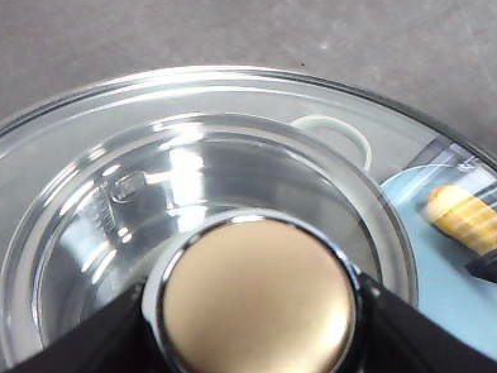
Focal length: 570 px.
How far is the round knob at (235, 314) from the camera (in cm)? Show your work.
Real size ≈ 3.5 cm
Edges: (163, 323), (354, 301)
Size in pixels = sqrt((354 - 163)^2 + (323 - 301)^2) = 192 px
Depth = focal length * real size / size in pixels = 570 * 3.5 / 192 = 10.4 cm
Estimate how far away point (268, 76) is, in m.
0.260
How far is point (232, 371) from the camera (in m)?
0.097
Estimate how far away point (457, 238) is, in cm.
48.6
